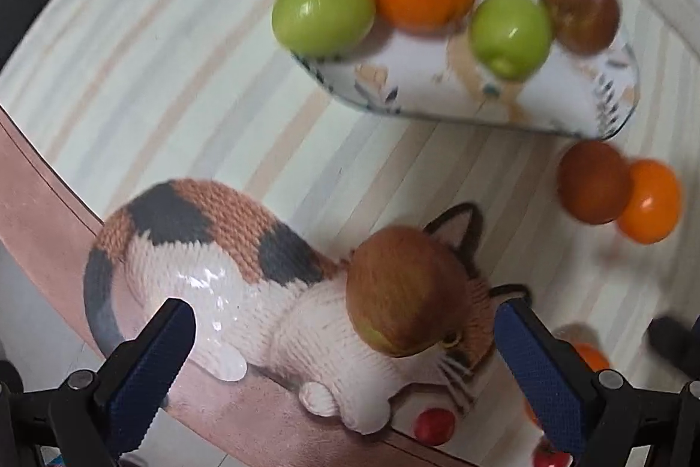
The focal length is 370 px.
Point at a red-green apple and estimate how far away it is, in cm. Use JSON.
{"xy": [409, 296], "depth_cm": 15.5}
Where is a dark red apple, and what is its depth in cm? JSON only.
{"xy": [583, 11], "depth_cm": 18.8}
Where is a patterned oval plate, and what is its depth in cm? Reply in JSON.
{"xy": [568, 104], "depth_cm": 22.8}
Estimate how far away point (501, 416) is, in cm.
20.6
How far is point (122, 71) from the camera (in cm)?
23.2
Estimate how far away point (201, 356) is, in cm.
20.7
